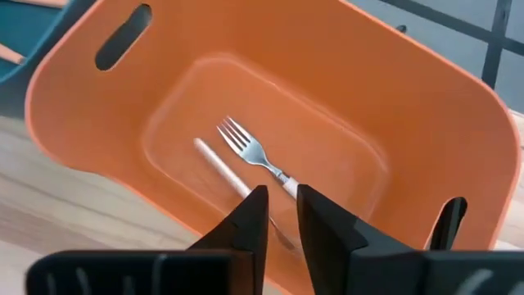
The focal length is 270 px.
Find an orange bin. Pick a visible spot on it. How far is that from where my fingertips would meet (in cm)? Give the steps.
Where the fingertips would meet: at (285, 193), depth ≈ 10.9 cm
Orange bin: at (370, 118), depth ≈ 25.5 cm
Forward = object depth − fingertip depth = 25.5 − 10.9 = 14.6 cm
Right of the fingertips ≈ 9.7 cm
Down from the fingertips ≈ -4.7 cm
Total distance = √(forward² + right² + down²) = √(14.6² + 9.7² + (-4.7)²) = 18.1 cm
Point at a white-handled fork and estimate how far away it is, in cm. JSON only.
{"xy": [244, 144], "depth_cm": 26.9}
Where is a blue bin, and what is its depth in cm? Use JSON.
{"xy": [35, 24], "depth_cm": 28.9}
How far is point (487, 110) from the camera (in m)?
0.170
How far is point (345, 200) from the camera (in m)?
0.267
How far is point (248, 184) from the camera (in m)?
0.263
